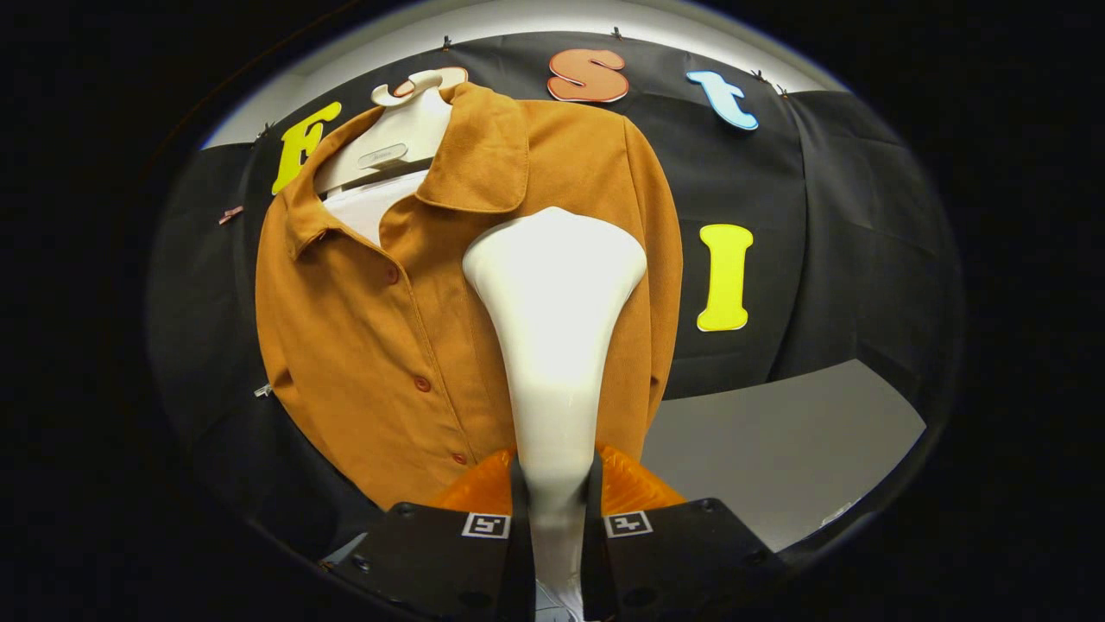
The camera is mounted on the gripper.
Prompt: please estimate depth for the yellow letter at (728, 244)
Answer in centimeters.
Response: roughly 59.6 centimetres

